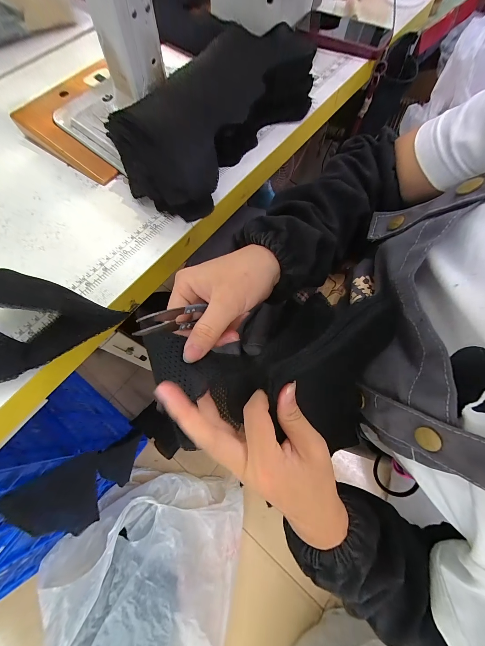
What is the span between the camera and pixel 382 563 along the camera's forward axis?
6.88 inches

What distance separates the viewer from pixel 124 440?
2.109 ft

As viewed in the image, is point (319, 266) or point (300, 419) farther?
point (319, 266)

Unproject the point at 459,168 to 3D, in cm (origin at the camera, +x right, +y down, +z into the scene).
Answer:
(17.7, -12.6, 19.6)

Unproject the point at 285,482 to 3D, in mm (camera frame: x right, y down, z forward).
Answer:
(29, 107, 161)

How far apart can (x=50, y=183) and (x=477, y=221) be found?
1.582 ft

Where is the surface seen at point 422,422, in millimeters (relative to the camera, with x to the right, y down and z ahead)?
(124, 68, 165)

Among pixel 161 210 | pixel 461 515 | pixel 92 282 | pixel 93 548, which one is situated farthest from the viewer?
pixel 93 548

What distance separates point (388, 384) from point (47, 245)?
0.405 metres

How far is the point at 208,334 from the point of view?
0.177m

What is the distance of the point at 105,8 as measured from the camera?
257mm

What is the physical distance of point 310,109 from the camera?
36.8 centimetres

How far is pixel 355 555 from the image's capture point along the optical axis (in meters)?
0.171

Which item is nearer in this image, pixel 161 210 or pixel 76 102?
pixel 161 210

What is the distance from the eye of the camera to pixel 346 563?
0.559 feet

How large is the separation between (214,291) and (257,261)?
0.143 ft

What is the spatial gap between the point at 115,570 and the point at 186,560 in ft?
0.663

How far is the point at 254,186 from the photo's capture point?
0.361m

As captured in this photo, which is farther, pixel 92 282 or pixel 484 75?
pixel 484 75

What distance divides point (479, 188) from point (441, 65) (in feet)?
3.537

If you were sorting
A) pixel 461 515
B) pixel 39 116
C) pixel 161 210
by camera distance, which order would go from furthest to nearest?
pixel 39 116, pixel 161 210, pixel 461 515

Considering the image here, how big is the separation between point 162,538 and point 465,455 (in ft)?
2.802

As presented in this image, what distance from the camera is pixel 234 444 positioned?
0.169 meters
